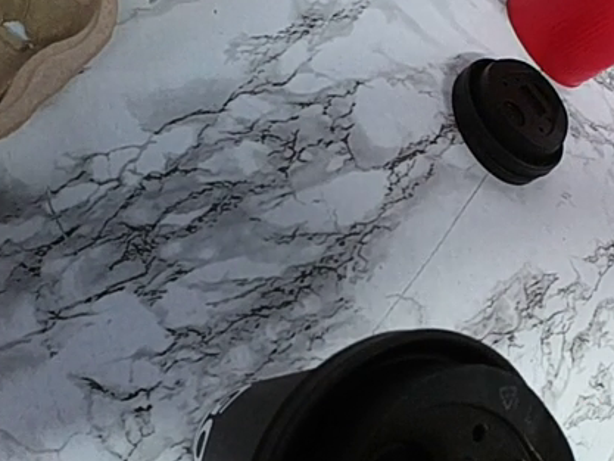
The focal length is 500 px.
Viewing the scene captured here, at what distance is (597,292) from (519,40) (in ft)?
0.70

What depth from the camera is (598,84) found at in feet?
1.35

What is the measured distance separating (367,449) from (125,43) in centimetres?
20.8

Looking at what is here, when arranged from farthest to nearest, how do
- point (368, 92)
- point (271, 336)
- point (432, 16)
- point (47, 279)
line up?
point (432, 16)
point (368, 92)
point (271, 336)
point (47, 279)

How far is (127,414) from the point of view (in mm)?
176

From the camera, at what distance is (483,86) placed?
28.9 cm

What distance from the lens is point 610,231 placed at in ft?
1.15

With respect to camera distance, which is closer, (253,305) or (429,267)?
(253,305)

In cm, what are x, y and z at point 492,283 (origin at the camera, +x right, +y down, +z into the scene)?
(10.8, 3.1, 27.5)

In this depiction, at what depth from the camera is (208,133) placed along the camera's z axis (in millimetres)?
223

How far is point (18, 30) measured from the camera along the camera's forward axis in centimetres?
18.9

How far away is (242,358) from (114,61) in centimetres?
14.6

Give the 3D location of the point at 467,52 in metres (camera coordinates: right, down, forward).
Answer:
(0.113, -0.127, 0.325)

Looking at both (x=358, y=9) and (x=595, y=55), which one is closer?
(x=358, y=9)

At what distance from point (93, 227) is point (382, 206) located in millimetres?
142

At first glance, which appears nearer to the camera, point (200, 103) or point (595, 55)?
point (200, 103)

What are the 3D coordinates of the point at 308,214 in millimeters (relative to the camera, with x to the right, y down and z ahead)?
(1, -8, 234)

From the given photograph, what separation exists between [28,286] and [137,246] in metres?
0.05

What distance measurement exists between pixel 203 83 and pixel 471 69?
176mm

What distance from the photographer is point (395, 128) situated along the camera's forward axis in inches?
10.76

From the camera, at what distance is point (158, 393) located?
18.4cm

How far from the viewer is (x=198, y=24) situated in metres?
0.24

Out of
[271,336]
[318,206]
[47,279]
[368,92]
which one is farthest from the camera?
[368,92]
